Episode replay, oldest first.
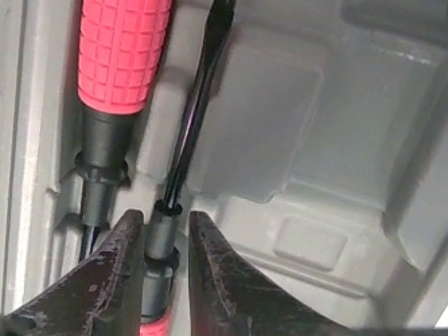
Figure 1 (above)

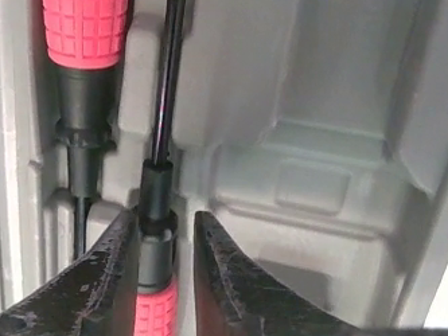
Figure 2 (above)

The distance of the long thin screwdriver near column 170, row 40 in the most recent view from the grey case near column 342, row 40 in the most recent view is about 4.3 cm.
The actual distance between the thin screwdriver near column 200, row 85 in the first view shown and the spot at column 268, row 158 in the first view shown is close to 2.8 cm.
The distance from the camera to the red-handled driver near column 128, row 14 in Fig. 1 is 12.9 cm.
